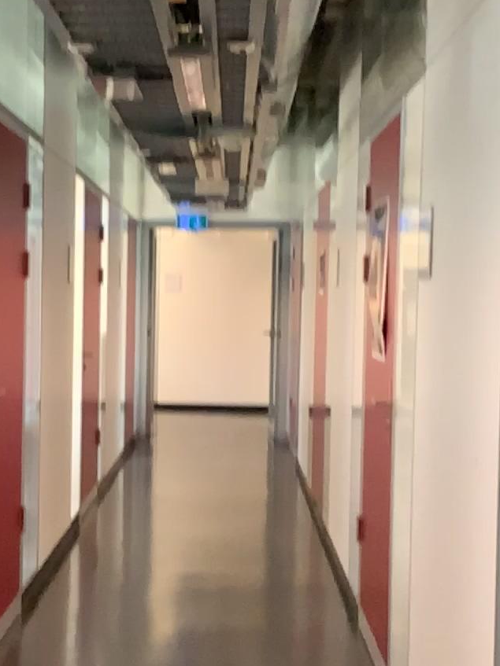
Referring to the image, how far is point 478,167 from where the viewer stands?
3.23 meters

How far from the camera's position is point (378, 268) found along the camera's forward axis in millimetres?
4755

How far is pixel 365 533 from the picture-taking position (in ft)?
15.8

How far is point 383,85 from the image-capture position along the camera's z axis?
460cm

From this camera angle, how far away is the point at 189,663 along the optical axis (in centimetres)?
488

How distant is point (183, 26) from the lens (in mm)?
4333

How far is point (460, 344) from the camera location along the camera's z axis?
3.53m
